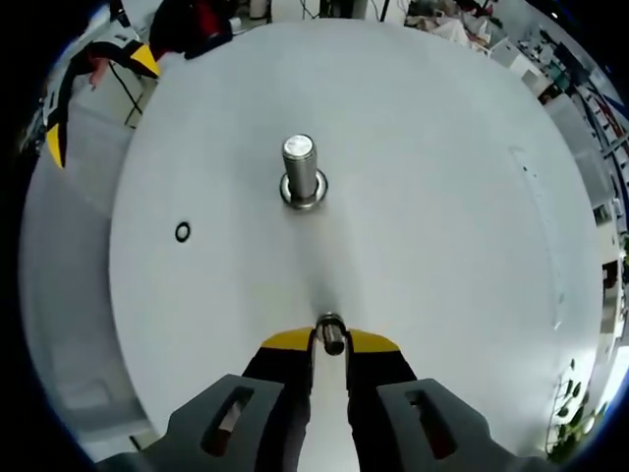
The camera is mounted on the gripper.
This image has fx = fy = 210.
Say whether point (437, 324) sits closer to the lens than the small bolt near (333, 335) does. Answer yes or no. no
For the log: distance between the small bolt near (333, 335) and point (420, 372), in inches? approx. 3.6 inches
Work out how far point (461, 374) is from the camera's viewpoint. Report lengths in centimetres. approx. 13.4 centimetres
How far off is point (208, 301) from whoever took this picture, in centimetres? approx. 14.5 centimetres
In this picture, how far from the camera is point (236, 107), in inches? approx. 7.5 inches
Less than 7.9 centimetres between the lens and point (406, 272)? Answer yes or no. no
